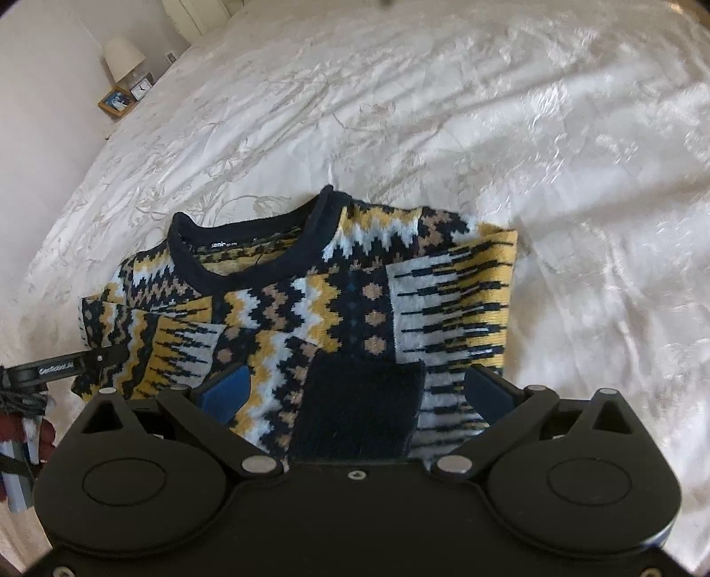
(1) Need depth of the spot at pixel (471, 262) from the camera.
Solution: approximately 17.8 cm
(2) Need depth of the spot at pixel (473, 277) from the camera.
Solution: approximately 17.5 cm
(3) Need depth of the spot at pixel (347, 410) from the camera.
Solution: approximately 17.0 cm
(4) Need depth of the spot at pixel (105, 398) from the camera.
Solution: approximately 6.7 cm
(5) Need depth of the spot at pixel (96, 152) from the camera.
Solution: approximately 114.7 cm
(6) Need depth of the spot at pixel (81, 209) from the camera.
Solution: approximately 51.3 cm
